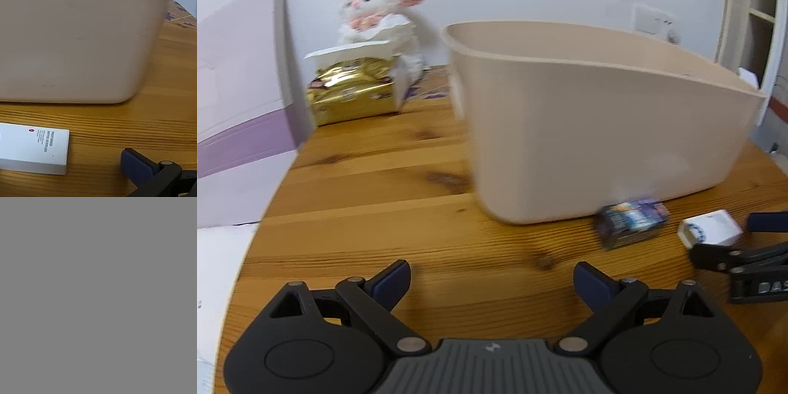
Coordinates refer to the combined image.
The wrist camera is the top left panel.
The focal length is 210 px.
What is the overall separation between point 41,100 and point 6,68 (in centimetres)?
4.4

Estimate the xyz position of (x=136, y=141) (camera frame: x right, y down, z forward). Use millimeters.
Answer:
(33, 36, 178)

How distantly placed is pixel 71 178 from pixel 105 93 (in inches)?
2.88

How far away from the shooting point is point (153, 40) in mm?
155

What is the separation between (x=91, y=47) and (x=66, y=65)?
0.89 inches

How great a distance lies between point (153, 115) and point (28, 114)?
11.7cm

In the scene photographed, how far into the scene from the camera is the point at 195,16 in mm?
624

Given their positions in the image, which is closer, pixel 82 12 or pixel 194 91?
pixel 82 12

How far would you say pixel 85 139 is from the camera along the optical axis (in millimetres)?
171

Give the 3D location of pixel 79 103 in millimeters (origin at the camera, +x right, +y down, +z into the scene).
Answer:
(-16, 4, 187)

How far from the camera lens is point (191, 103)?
228 millimetres

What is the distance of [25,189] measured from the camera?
130mm

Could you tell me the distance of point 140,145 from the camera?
175 millimetres

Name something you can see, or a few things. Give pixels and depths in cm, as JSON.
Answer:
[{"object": "wooden table", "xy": [144, 128], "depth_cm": 19.0}, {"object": "white box", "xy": [29, 151], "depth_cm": 13.4}, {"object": "big beige bin", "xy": [11, 28], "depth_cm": 12.0}]

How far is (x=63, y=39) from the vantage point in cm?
13.3

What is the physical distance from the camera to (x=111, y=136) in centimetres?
17.8

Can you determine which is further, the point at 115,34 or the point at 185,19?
the point at 185,19

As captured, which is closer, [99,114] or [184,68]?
[99,114]
